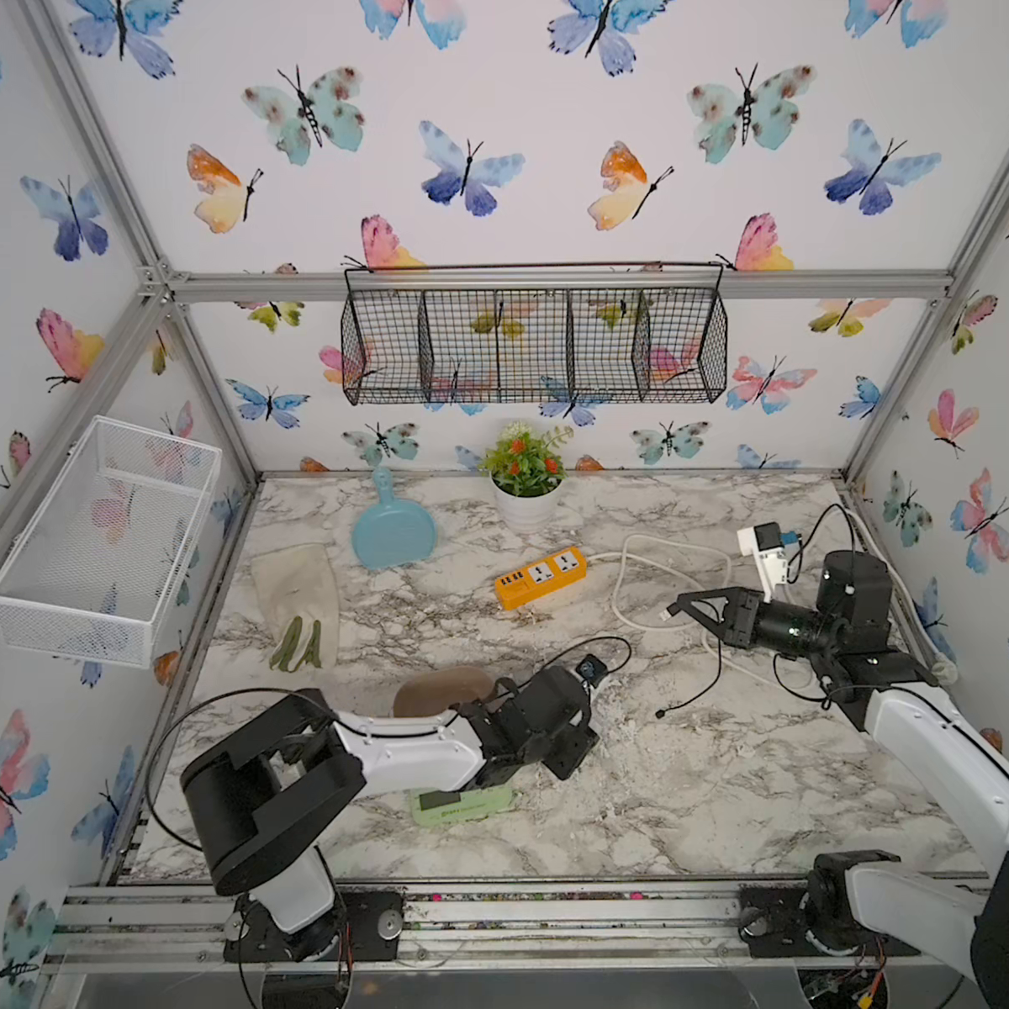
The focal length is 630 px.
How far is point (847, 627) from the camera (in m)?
0.64
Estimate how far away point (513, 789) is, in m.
0.85
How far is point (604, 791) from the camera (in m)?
0.86
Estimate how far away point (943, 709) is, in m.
0.55
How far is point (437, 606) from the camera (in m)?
1.04
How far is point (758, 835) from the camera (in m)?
0.82
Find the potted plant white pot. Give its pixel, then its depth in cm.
(524, 515), 110.3 cm
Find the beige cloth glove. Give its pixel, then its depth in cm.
(293, 582), 106.4 cm
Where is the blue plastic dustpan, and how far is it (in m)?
(389, 533), 1.131 m
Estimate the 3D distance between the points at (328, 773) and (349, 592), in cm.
62.7
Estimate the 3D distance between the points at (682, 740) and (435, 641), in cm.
39.8
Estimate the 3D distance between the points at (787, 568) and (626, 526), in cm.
44.2
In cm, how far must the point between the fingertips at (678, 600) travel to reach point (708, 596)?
4.0
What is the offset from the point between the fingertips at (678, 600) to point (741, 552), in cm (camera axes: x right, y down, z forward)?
6.2, -6.0, -4.2
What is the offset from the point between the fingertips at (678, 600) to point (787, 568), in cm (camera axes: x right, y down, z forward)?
11.1, -4.2, -5.4
